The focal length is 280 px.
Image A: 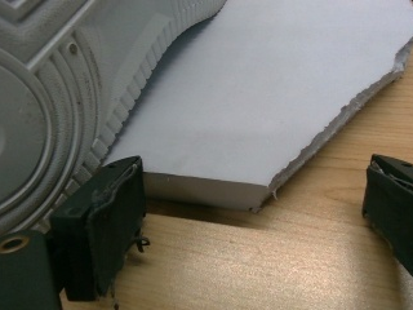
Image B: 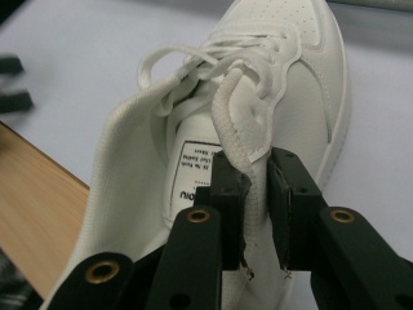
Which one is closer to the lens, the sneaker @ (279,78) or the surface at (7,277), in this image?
The sneaker @ (279,78)
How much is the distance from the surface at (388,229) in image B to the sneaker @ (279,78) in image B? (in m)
0.108 m
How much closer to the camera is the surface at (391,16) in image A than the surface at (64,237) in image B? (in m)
0.107 m
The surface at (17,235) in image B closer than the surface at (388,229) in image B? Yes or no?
No
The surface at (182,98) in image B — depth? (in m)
0.152 m
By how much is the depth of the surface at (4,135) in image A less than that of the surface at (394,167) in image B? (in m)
0.096 m
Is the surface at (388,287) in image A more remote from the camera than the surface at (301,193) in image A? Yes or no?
No
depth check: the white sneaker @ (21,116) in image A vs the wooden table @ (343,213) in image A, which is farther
The wooden table
